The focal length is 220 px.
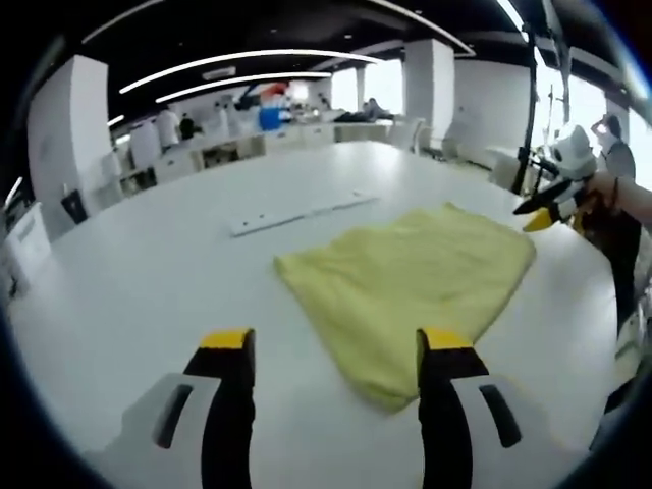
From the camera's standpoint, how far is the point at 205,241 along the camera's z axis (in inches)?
11.97

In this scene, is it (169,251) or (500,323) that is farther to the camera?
(169,251)

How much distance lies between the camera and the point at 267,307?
0.204 meters

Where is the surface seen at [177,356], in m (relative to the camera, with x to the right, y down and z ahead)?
(-0.149, 0.111, 0.144)

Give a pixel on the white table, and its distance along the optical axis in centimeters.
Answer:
(154, 275), 23.4 centimeters

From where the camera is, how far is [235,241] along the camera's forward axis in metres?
0.302

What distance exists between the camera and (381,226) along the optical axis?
326 millimetres

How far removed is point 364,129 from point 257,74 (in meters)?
4.756

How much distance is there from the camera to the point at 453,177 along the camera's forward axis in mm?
566

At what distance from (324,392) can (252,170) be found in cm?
64.8

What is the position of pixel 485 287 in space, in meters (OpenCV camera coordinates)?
(0.181, 0.057, 0.208)

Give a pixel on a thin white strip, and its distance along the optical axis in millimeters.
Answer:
(301, 213), 368 millimeters

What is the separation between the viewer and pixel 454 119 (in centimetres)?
352.9

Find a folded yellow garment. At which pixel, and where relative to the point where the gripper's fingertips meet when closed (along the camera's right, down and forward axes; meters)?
[409, 280], offset (0.086, -0.005, 0.104)

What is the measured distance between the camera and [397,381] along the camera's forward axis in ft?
0.448

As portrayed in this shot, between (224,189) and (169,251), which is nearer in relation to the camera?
(169,251)

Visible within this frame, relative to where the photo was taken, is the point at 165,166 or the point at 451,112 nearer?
the point at 165,166

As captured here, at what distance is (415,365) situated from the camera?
0.481 feet

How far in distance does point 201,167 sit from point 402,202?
2792 millimetres

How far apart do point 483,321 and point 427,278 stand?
3.29 inches
